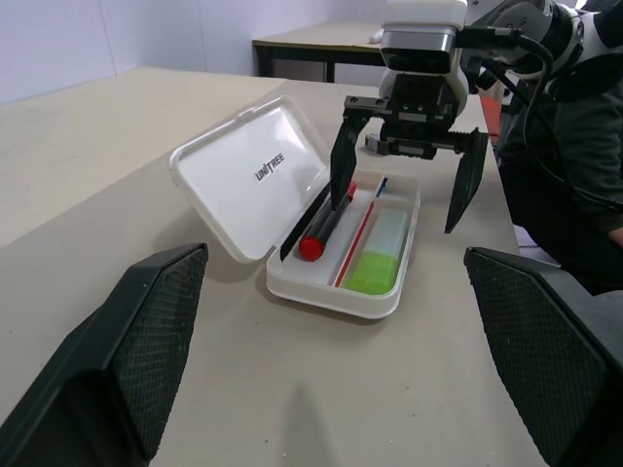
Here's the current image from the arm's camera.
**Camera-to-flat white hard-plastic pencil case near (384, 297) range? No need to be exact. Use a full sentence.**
The camera is separated from the flat white hard-plastic pencil case near (384, 297) by 23 cm.

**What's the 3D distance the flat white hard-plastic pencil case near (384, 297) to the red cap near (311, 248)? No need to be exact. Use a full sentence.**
Taking depth into account, the flat white hard-plastic pencil case near (384, 297) and the red cap near (311, 248) are 7 cm apart.

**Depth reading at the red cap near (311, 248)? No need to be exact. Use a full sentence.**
In this image, the depth of the red cap near (311, 248) is roughly 28 cm.

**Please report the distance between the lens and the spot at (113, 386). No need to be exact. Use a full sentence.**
The spot at (113, 386) sits 6 cm from the camera.

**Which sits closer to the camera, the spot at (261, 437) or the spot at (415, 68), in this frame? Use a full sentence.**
Of the spot at (261, 437) and the spot at (415, 68), nearest the camera position is the spot at (261, 437).

